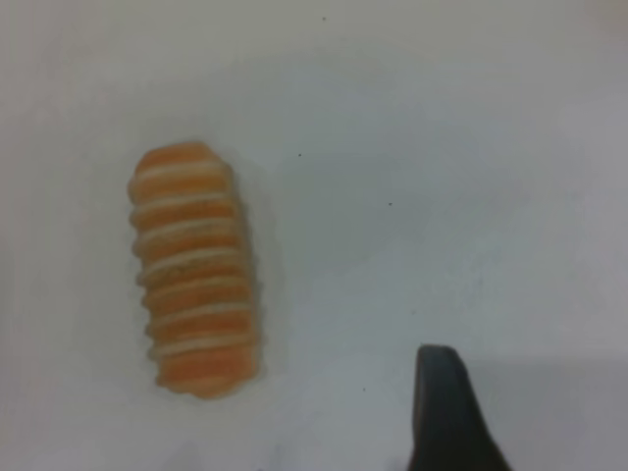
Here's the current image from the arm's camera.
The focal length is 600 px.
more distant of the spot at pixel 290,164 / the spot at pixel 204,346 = the spot at pixel 290,164
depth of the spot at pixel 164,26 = 16 in
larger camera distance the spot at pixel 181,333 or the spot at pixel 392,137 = the spot at pixel 392,137
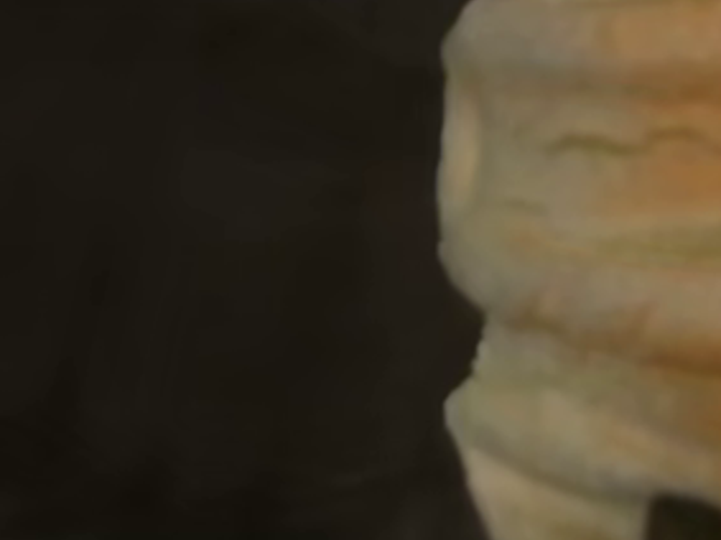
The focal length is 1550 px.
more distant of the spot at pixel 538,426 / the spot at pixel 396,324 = the spot at pixel 396,324
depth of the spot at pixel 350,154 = 13 in
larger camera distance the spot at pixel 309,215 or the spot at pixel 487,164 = the spot at pixel 309,215
